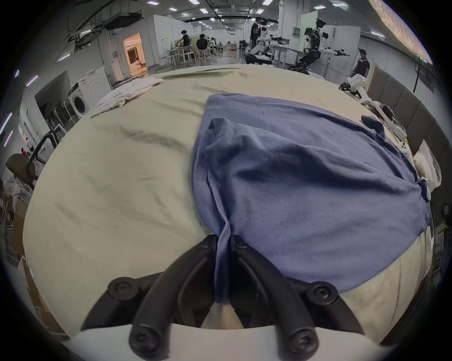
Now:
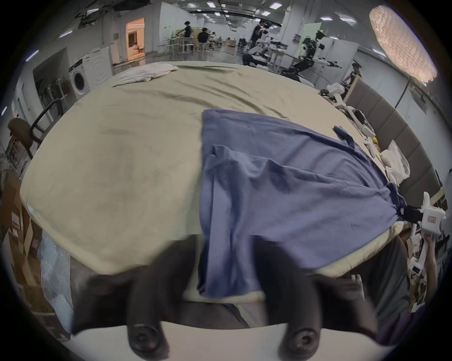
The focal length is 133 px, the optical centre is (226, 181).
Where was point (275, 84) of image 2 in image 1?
[292, 83]
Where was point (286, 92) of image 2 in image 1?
[309, 92]
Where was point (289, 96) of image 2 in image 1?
[316, 98]
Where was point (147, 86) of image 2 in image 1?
[116, 116]
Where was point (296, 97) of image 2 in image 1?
[324, 99]
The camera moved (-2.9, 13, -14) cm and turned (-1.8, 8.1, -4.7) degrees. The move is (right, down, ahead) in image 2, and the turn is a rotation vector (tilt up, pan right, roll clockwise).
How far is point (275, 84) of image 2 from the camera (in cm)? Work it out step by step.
In image 1: (292, 83)
Lens distortion: too large to triangulate
Depth by eye ≈ 50.3 cm
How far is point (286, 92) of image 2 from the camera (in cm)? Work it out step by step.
In image 1: (309, 92)
Lens distortion: too large to triangulate
Depth by eye ≈ 46.9 cm
